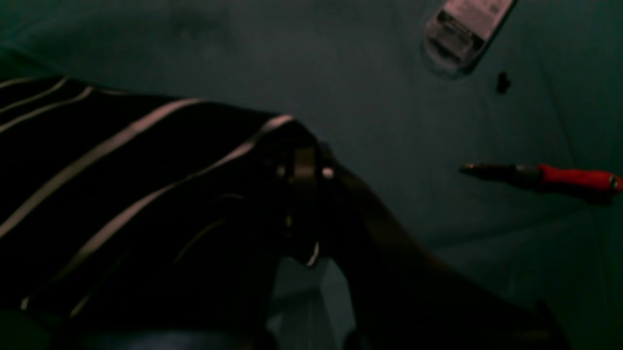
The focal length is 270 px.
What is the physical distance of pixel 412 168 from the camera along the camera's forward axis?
20.7cm

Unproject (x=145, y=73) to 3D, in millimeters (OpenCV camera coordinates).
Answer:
(-120, -73, 191)

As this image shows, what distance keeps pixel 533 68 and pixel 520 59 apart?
0.015m

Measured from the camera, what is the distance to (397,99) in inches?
8.49

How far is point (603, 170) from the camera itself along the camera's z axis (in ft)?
0.760

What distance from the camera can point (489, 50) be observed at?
0.773 ft

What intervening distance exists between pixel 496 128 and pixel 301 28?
18.2 cm

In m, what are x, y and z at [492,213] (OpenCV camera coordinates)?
(0.142, 0.030, 0.209)

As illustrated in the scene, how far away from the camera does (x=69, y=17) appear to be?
19.2 cm

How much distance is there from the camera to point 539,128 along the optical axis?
0.230 meters

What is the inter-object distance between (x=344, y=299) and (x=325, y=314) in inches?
0.64

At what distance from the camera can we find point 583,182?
0.688 feet

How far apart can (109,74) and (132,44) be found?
0.028m

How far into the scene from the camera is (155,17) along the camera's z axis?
200mm

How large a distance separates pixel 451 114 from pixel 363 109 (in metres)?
0.076

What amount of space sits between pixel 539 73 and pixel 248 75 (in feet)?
0.845

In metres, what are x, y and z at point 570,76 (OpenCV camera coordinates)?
(0.239, -0.092, 0.243)

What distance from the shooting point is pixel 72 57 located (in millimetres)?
186
